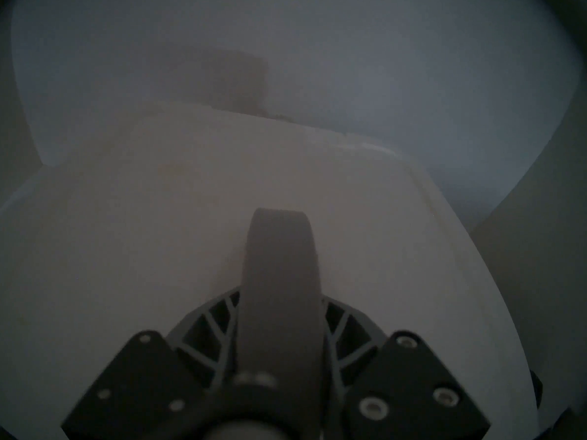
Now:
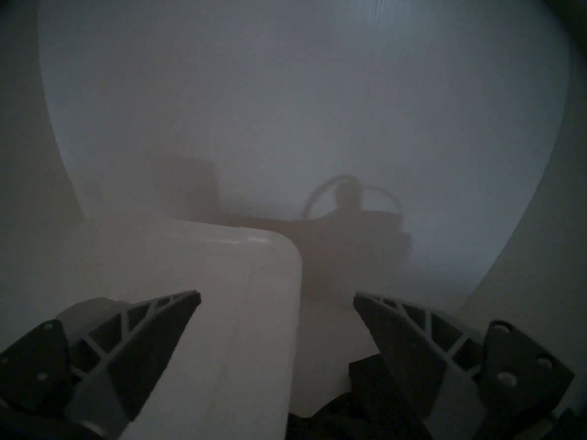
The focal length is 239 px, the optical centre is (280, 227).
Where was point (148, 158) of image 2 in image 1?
[157, 48]
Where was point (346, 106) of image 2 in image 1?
[444, 20]
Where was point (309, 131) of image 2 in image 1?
[401, 34]
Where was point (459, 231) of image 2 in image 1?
[497, 157]
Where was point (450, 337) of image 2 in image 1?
on the gripper
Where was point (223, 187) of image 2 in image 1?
[269, 91]
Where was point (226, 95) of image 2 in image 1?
out of view
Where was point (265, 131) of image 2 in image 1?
[351, 23]
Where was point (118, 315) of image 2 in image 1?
on the gripper
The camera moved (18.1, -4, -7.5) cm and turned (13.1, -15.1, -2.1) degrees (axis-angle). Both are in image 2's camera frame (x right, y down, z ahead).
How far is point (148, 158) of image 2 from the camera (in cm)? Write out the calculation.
In image 1: (157, 48)
Lens distortion: too large to triangulate
Depth ≈ 43.7 cm
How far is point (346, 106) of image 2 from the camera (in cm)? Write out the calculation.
In image 1: (444, 20)
Lens distortion: too large to triangulate
Depth ≈ 28.7 cm
